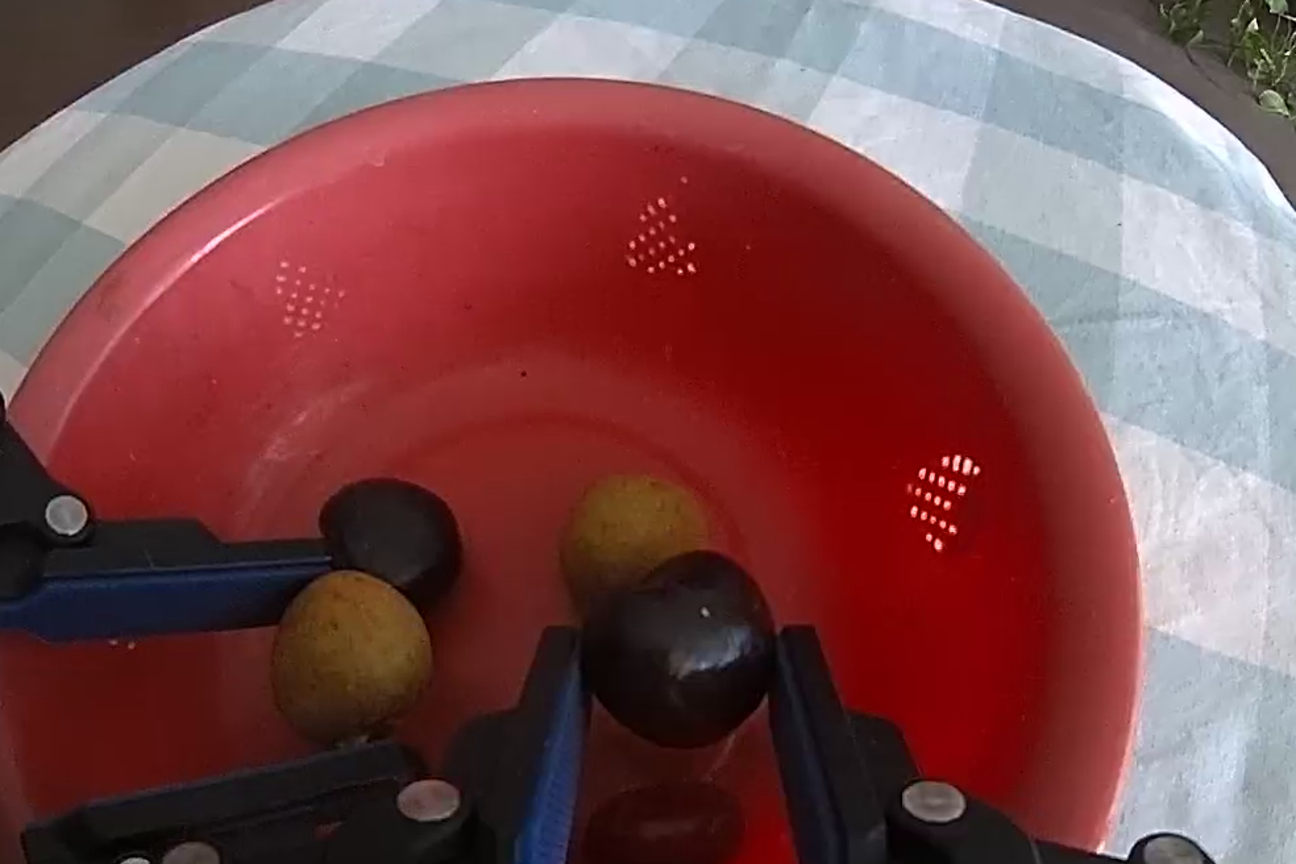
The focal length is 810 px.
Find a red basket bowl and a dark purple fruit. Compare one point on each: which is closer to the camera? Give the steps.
Red basket bowl: pixel (501, 297), depth ≈ 17.8 cm
Dark purple fruit: pixel (676, 659), depth ≈ 11.0 cm
Depths: 11.0 < 17.8
Closer to the camera: dark purple fruit
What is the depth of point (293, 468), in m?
0.166
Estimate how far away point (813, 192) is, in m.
0.146
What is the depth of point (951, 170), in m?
0.230
